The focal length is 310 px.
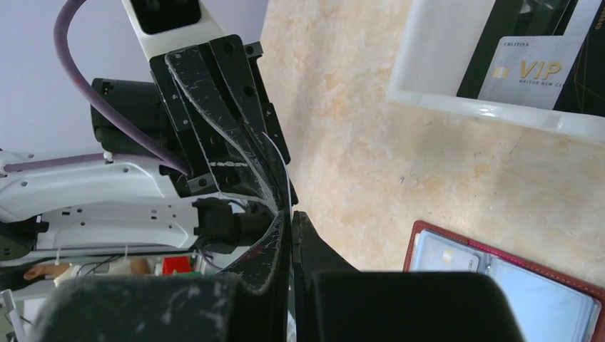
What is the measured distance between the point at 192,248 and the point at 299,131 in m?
0.260

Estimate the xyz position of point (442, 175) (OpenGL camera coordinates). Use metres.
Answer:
(0.134, -0.003, -0.294)

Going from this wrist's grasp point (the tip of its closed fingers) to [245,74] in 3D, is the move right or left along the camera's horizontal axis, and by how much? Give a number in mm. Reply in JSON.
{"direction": "left", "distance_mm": 34}

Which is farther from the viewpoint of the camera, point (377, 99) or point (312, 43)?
point (312, 43)

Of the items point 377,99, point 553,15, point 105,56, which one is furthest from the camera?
point 105,56

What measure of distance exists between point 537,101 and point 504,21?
74 mm

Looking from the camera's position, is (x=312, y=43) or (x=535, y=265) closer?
(x=535, y=265)

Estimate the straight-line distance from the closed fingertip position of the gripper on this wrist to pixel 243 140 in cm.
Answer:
5.7

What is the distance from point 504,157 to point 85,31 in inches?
28.40

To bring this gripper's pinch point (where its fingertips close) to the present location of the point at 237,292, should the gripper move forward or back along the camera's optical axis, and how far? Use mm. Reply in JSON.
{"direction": "back", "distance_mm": 113}

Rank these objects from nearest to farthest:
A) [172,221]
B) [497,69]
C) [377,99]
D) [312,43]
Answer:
[497,69], [377,99], [172,221], [312,43]

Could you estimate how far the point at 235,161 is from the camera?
0.207 m

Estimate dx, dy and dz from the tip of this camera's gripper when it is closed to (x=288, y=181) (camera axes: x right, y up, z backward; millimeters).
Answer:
(-4, 16, -23)

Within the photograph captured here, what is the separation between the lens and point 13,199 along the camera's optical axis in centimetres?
31.9

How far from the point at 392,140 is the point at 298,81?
0.827 feet

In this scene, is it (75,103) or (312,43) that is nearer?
(312,43)

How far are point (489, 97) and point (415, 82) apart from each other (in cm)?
6.1

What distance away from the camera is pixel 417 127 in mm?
324

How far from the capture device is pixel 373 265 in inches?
14.31

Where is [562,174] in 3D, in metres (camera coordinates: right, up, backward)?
(0.184, -0.001, -0.215)

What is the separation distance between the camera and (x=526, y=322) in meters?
0.226

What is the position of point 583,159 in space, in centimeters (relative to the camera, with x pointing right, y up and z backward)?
(19.0, 0.9, -20.6)

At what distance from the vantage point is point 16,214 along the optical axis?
33.6cm

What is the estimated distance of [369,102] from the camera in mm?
386

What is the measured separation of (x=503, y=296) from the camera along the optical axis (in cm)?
3.3

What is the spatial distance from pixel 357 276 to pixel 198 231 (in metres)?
0.488

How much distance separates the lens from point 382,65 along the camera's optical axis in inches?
14.70
